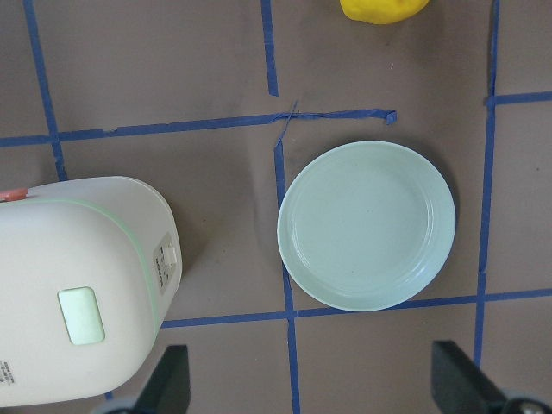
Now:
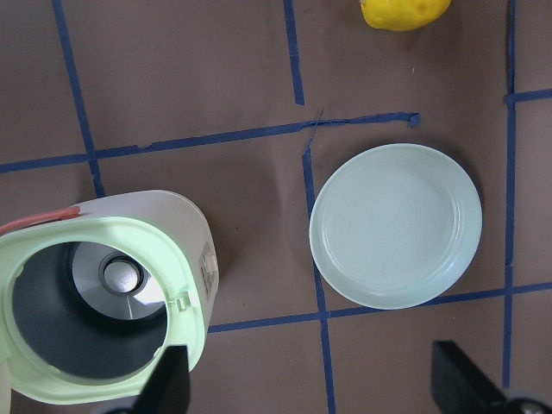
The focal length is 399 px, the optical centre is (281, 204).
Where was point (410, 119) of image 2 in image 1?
[386, 116]
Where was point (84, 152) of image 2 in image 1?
[46, 133]
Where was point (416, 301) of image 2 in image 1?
[385, 304]
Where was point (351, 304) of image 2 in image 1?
[319, 304]
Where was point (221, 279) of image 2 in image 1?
[185, 272]
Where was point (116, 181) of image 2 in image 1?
[79, 166]
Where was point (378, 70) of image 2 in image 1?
[355, 64]
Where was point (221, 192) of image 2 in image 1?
[188, 183]
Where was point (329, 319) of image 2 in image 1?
[296, 319]
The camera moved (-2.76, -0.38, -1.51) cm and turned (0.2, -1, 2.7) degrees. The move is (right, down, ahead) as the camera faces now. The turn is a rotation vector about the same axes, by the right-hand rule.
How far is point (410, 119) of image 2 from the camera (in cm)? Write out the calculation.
Match in image 1: (386, 116)
Lens distortion: small
Without the rotation = (386, 116) rotated by (-0.2, 1, -2.7) degrees = (389, 112)
Parallax in x = 389 - 410 = -21 px
Pixels from centre = 389 - 281 = 108 px
Depth = (focal length * move right - pixels from centre * move ahead) / parallax = (399 * (-2.76) - 108 * (-1.51)) / (-21) = (-1101.24 - (-163.08)) / (-21) = -938.16 / (-21) = 44.7 cm
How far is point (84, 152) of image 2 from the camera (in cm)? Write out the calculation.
Match in image 1: (46, 133)
Lens distortion: small
Without the rotation = (46, 133) rotated by (-0.2, 1, -2.7) degrees = (52, 146)
Parallax in x = 52 - 84 = -32 px
Pixels from centre = 52 - 281 = -229 px
Depth = (focal length * move right - pixels from centre * move ahead) / parallax = (399 * (-2.76) - (-229) * (-1.51)) / (-32) = (-1101.24 - 345.79) / (-32) = -1447.03 / (-32) = 45.2 cm
